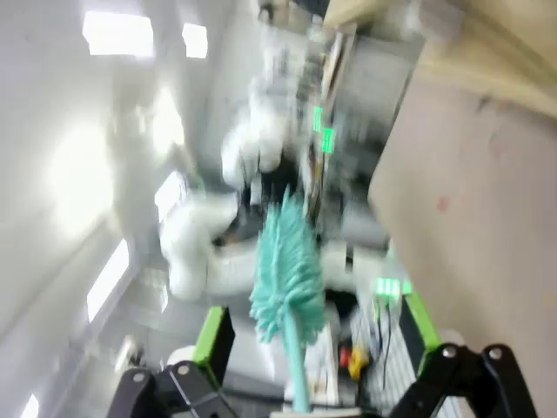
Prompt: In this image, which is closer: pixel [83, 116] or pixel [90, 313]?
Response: In the comparison between pixel [83, 116] and pixel [90, 313], the closer to the camera is pixel [83, 116].

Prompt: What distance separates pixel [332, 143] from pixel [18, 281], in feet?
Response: Measured in 3D, the distance from pixel [332, 143] to pixel [18, 281] is 7.9 ft.

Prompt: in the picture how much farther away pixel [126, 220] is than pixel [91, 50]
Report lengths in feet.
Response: The additional distance from the camera to pixel [126, 220], beyond pixel [91, 50], is 4.9 ft.

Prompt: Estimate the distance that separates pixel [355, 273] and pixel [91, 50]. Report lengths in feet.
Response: The estimated distance from pixel [91, 50] to pixel [355, 273] is 7.2 ft.

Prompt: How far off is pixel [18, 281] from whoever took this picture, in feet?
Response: The estimated depth of pixel [18, 281] from the camera is 5.2 ft.

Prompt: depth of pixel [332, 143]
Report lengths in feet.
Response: In this image, the depth of pixel [332, 143] is roughly 7.3 ft.

